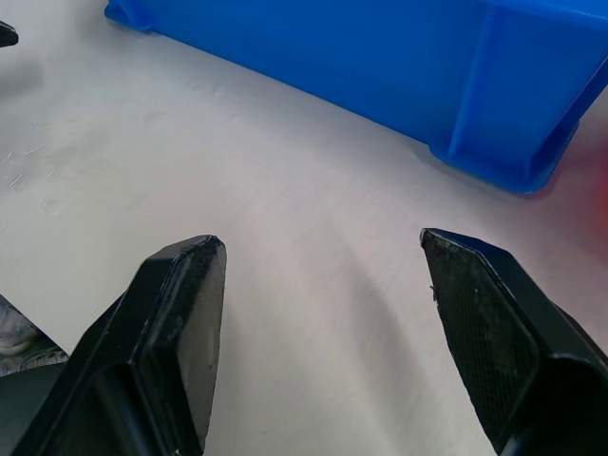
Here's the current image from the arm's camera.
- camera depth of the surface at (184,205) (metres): 0.185
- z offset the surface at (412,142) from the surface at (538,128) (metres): 0.035
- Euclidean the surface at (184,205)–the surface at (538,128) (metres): 0.159
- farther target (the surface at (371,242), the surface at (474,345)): surface at (371,242)
